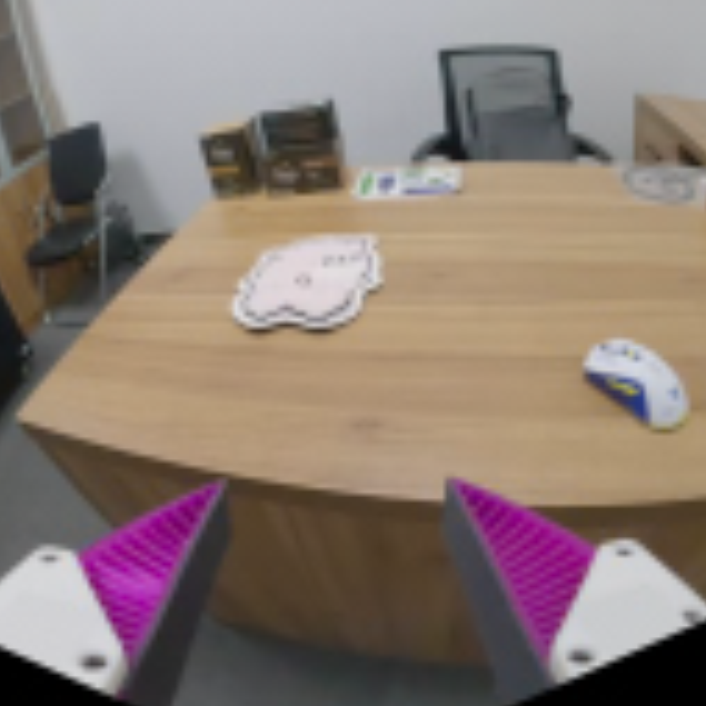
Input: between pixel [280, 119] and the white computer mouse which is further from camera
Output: pixel [280, 119]
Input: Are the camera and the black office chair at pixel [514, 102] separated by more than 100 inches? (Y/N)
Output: N
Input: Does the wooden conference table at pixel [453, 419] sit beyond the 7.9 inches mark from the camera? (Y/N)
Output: Y
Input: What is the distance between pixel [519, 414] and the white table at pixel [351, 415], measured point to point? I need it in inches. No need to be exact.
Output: Can't see any white table
